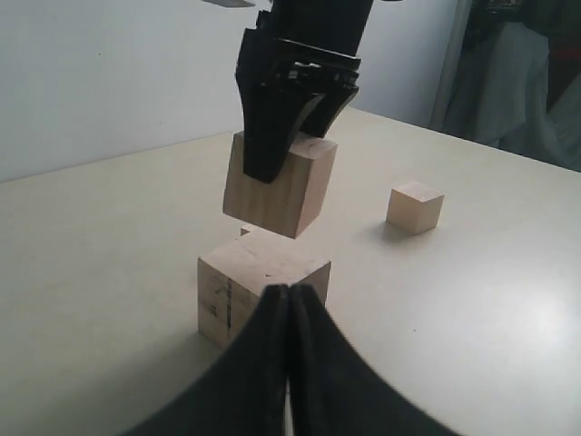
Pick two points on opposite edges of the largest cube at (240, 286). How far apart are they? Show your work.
True span: about 10.8 cm
Edges: (197, 306), (311, 255)
Span in pixels = sqrt((311 - 197)^2 + (306 - 255)^2) = 125 px
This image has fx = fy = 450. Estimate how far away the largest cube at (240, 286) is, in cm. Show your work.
Distance = focal length * true span / span in pixels = 450 * 10.8 / 125 = 38.9 cm
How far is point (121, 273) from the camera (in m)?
0.471
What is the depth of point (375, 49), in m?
1.151
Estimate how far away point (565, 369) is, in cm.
39.4
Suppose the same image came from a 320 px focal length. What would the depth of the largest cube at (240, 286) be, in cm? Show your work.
Distance = focal length * true span / span in pixels = 320 * 10.8 / 125 = 27.6 cm
